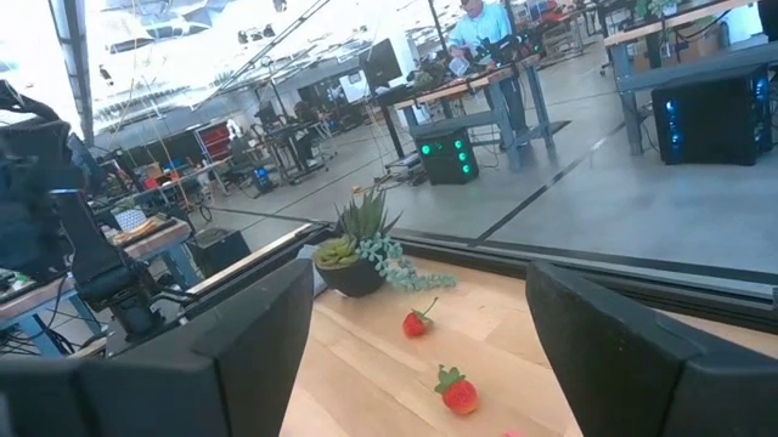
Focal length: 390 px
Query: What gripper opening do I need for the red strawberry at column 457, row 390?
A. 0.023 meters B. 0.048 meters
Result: A
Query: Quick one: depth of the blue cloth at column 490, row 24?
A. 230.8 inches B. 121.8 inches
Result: B
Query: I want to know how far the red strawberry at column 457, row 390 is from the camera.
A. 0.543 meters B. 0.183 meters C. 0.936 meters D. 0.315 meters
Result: D
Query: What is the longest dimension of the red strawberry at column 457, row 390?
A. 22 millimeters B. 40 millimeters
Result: B
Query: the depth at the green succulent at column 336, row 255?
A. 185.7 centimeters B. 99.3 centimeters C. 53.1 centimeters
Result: C
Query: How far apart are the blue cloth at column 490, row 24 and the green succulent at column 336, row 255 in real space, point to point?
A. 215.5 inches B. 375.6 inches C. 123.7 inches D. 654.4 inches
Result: C
